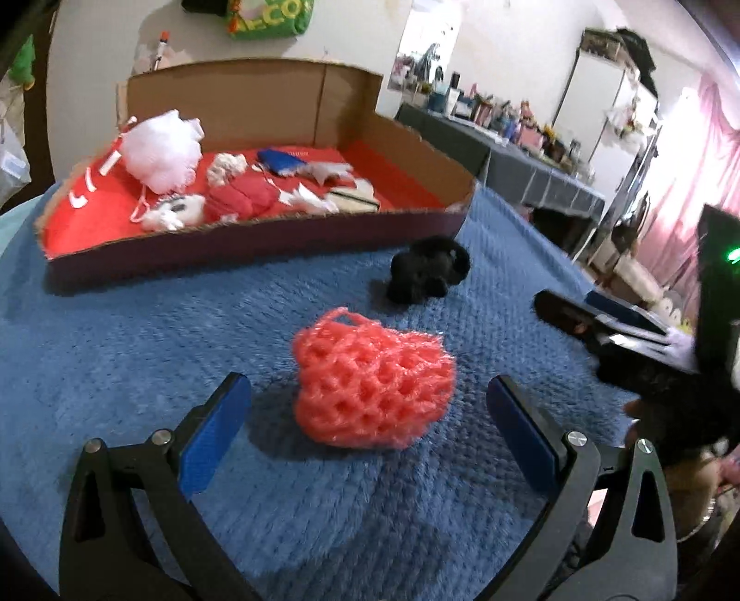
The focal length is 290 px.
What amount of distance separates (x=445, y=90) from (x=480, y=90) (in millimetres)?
361

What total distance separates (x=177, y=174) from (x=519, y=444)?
1.079ft

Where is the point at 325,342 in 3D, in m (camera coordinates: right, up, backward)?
(-0.015, -0.017, -0.099)

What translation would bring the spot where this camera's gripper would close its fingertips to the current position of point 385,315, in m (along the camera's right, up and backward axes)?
(0.013, 0.021, -0.060)

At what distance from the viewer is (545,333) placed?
0.212 metres

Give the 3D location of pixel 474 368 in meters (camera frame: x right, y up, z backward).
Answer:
(0.071, -0.048, -0.175)

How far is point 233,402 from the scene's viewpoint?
93 mm

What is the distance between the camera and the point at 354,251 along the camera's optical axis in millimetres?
231

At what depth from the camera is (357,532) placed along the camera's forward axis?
0.308 ft

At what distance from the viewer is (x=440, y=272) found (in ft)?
0.649

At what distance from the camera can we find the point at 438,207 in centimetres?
27.3

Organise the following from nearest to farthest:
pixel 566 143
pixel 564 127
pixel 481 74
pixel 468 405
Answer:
pixel 468 405 → pixel 481 74 → pixel 566 143 → pixel 564 127

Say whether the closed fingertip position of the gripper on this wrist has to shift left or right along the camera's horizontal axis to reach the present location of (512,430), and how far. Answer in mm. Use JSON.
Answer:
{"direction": "right", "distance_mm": 52}

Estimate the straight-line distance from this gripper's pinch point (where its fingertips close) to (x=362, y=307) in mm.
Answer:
66

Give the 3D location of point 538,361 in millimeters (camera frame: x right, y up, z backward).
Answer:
(132, -52, -188)

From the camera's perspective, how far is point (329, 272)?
20.7 cm

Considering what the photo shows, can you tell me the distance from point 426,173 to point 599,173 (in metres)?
1.914

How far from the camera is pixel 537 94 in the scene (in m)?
1.301

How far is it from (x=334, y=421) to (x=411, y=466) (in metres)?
0.059

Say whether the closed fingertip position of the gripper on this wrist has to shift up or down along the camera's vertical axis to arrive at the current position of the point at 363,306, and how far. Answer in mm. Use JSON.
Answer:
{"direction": "up", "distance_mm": 27}

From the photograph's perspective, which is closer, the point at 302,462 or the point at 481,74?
the point at 302,462

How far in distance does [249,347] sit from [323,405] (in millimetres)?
77

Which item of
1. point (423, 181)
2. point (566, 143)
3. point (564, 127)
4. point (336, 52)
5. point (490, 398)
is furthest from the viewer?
point (564, 127)

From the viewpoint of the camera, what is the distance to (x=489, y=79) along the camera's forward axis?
3.877ft

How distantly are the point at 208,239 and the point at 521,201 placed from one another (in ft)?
3.839

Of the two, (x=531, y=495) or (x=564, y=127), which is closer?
(x=531, y=495)

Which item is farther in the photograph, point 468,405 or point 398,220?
point 398,220
